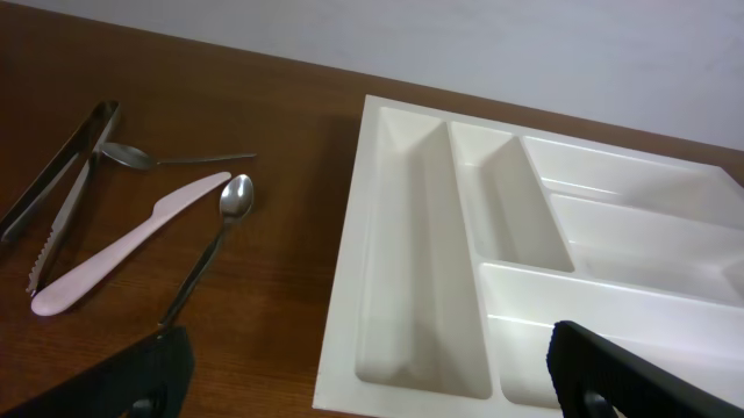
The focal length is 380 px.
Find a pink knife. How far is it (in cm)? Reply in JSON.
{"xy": [71, 286], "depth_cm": 23.4}
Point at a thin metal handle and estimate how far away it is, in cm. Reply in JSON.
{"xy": [205, 260], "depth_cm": 27.5}
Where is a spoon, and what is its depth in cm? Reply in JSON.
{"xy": [236, 199], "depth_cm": 30.7}
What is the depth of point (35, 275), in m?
0.237
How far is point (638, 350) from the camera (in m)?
0.291
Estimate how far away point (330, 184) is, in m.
0.370
